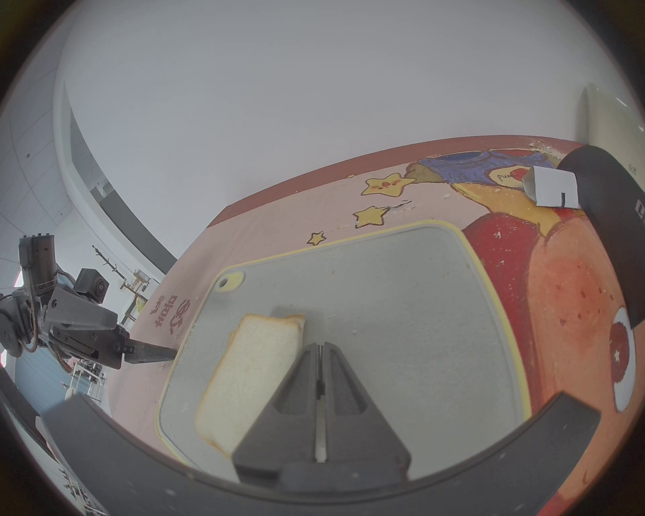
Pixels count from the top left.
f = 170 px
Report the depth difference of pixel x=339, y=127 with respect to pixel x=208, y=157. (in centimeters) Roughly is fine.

-15

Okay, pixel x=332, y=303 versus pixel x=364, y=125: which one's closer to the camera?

pixel x=332, y=303

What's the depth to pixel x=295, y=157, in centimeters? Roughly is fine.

39

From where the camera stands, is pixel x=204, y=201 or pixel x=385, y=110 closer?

pixel x=385, y=110

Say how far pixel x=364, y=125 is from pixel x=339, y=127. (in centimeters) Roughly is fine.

5

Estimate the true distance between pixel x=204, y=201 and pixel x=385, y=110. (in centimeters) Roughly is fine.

75

